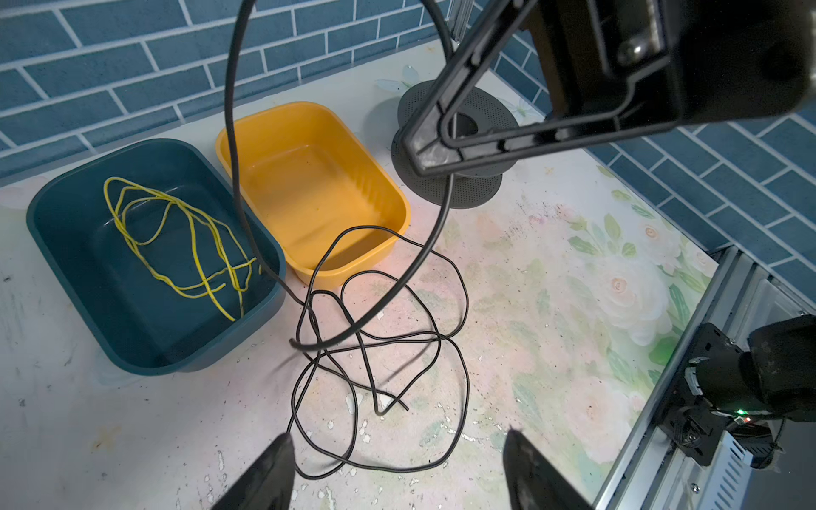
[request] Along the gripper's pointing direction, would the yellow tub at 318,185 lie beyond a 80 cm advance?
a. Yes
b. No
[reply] b
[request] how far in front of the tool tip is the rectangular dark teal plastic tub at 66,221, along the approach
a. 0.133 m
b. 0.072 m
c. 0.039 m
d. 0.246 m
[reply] d
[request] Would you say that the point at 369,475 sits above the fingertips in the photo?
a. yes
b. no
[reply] b
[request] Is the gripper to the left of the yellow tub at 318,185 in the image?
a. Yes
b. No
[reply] b
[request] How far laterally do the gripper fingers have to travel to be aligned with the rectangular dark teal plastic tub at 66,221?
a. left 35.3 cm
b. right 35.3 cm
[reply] a
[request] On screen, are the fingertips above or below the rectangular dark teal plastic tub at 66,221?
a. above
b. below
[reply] b
